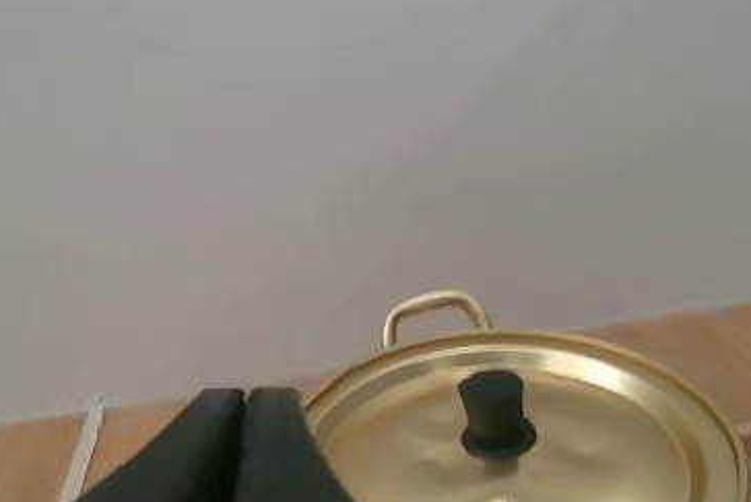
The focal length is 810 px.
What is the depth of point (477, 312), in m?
0.387
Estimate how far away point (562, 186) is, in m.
0.478
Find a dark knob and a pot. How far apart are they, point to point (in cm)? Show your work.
Dark knob: at (500, 432), depth: about 28.7 cm
Pot: at (547, 469), depth: about 27.8 cm
Gap in the image plane: about 1.8 cm
Depth gap = 28.7 - 27.8 = 0.9 cm
Distance = sqrt(gap in the image plane^2 + depth gap^2) = sqrt(1.8^2 + 0.9^2) = 2.0 cm
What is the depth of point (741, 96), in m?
0.465
